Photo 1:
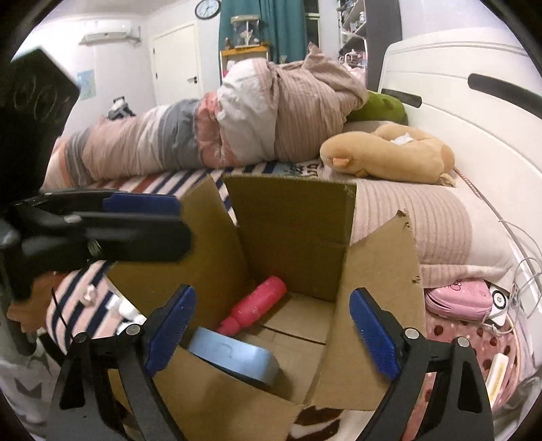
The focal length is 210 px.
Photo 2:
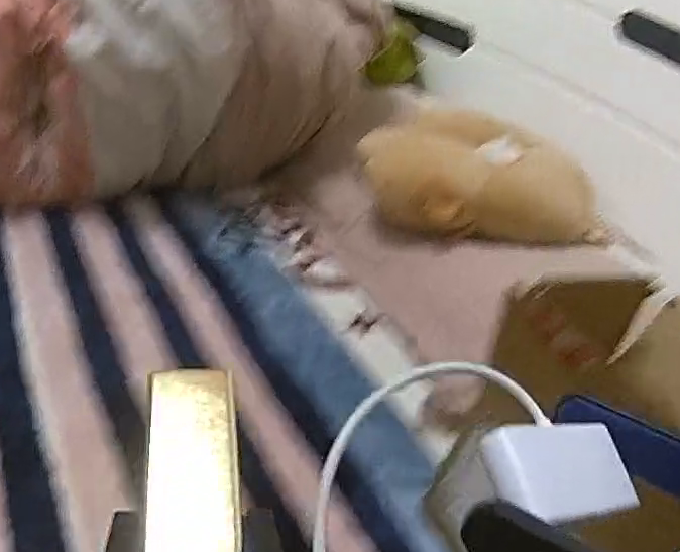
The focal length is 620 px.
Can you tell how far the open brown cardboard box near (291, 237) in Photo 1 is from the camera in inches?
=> 8.6
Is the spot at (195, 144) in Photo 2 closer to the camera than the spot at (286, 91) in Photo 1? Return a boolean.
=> False
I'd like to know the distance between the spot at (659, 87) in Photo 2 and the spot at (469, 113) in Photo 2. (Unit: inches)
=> 11.5
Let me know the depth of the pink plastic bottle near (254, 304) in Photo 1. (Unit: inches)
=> 9.5
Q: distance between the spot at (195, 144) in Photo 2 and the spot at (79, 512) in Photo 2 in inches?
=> 17.1
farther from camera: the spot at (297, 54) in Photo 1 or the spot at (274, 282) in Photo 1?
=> spot at (297, 54) in Photo 1
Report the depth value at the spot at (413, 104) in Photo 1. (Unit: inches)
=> 23.5
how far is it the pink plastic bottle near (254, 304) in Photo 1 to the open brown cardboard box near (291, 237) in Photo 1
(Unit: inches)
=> 3.7
